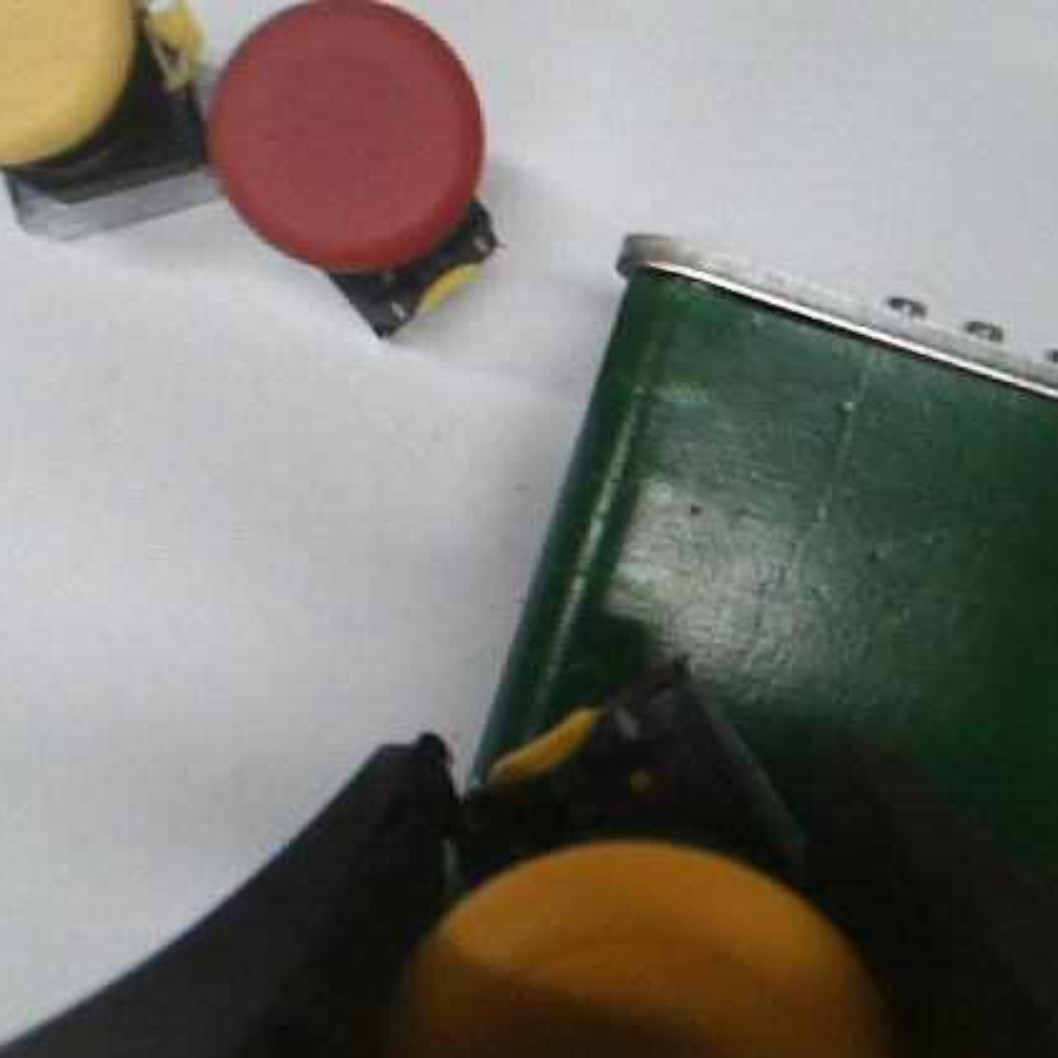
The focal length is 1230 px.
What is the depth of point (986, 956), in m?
0.085
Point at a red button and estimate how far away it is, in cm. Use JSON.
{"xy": [343, 131], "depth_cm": 17.5}
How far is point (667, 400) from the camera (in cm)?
18.6
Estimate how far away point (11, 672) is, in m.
0.243
